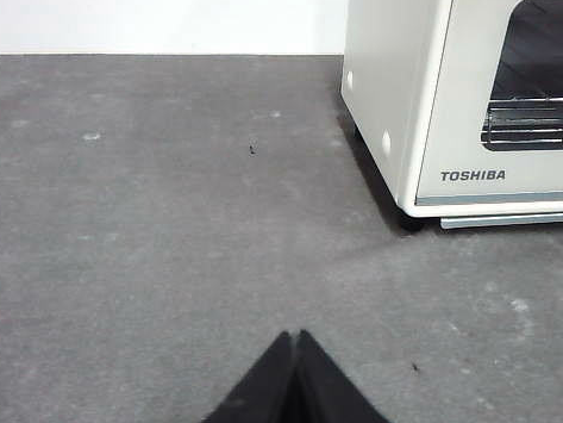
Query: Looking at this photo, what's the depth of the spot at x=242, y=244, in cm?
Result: 36.4 cm
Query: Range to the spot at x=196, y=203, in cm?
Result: 40.9 cm
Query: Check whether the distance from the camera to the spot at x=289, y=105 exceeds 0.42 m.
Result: yes
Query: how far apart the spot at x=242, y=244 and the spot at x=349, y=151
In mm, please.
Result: 169 mm
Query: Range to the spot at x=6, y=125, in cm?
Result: 52.0 cm
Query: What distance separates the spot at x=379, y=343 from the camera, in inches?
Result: 11.4 in
